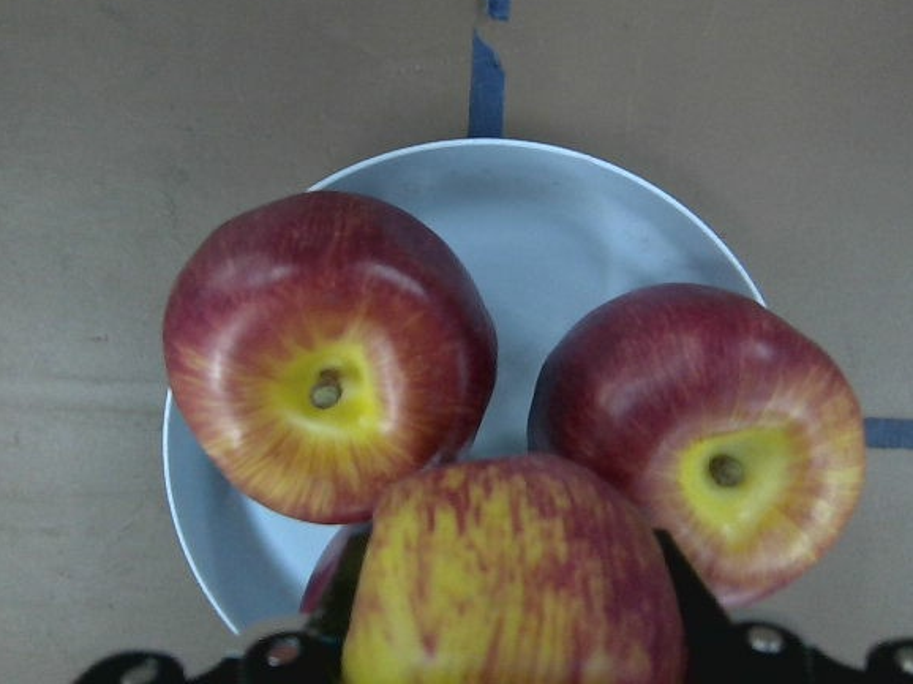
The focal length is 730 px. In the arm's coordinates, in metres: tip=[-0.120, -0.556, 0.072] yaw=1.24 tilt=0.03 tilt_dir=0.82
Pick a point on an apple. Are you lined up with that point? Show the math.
Apple: at (681, 390)
Spot straight below the gripper: (486, 464)
Error right in the picture: about 0.039 m
Error up in the picture: about 0.039 m
Picture right, in the arm's axes = (cos(yaw), sin(yaw)) = (cos(1.24), sin(1.24)) = (0.325, 0.946)
Picture up, in the arm's axes = (-sin(yaw), cos(yaw)) = (-0.946, 0.325)
Move = error right * picture right + error up * picture up = 0.039 * (0.325, 0.946) + 0.039 * (-0.946, 0.325) = (-0.024, 0.050) m
Goal = tip + move = (-0.120, -0.556) + (-0.024, 0.050) = (-0.144, -0.506) m
Distance to move = sqrt((-0.024)^2 + 0.050^2) = 0.055 m
Lined up (within 0.02 m)? 0.055 >= 0.02, so no
